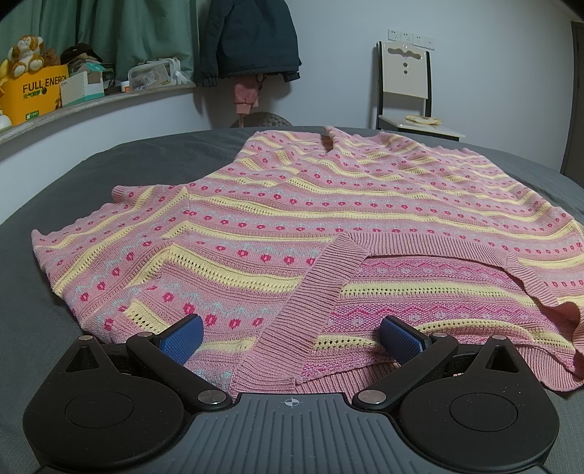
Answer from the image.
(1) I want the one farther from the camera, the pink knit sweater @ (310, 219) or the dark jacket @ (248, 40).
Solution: The dark jacket
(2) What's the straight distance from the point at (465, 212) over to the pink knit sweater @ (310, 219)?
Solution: ~6.7 in
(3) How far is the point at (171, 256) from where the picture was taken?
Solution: ~6.8 in
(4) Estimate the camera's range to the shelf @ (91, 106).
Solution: ~18.9 in
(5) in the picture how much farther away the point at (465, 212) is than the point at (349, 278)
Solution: ~2.9 in
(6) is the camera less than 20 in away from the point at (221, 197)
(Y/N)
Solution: Y
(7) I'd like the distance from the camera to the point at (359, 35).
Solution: ~47.3 in
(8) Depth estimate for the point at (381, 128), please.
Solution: ~54.0 in
